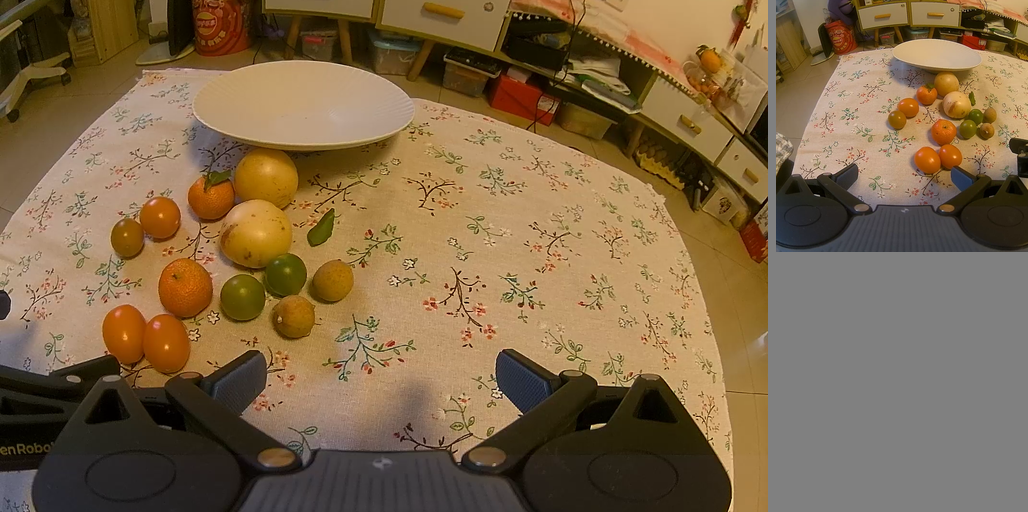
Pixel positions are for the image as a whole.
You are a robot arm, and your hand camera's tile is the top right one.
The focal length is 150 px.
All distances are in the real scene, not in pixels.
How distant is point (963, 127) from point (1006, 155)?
90mm

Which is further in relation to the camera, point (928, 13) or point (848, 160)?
point (928, 13)

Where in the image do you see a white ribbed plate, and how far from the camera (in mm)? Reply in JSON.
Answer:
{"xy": [937, 53], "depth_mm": 352}

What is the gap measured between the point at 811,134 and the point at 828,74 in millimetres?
953

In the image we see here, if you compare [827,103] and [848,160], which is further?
[827,103]

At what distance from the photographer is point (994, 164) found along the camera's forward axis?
0.608 ft

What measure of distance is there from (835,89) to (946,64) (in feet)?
0.915

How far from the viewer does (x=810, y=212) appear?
0.045m

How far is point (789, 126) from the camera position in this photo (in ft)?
2.454

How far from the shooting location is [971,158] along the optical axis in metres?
0.197

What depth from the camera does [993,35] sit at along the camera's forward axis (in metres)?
0.850

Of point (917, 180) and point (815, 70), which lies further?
point (815, 70)

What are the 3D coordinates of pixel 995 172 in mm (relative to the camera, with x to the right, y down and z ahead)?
(142, 70, 178)

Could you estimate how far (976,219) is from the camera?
4.3 centimetres

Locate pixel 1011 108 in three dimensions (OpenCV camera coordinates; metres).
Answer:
(0.225, -0.041, 0.235)

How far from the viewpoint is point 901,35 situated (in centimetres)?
105.3

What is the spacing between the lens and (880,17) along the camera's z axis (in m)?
0.858

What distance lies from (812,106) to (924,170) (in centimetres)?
90.2
